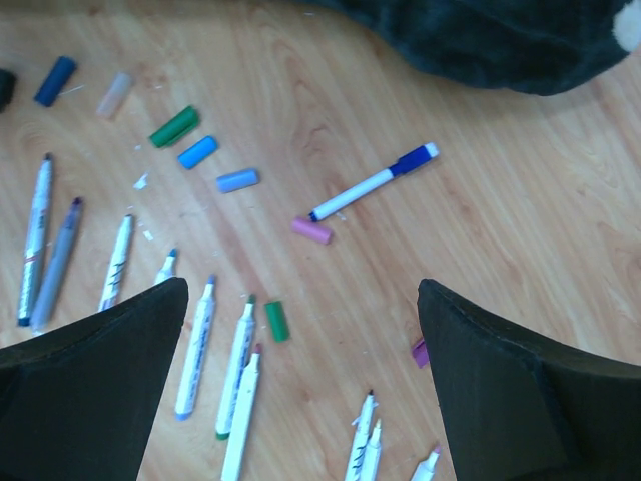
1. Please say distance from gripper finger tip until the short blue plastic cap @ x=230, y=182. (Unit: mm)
173mm.
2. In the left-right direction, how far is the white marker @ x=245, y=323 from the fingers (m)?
0.05m to the left.
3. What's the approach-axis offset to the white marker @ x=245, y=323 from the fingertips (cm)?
6cm.
